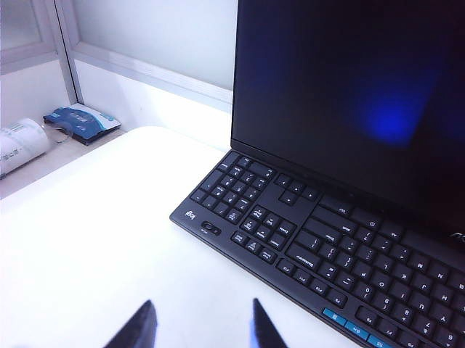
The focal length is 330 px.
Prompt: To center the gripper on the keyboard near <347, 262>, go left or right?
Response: right

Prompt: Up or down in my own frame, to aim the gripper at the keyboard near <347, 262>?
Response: Down.

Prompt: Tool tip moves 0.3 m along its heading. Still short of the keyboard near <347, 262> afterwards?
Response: No.

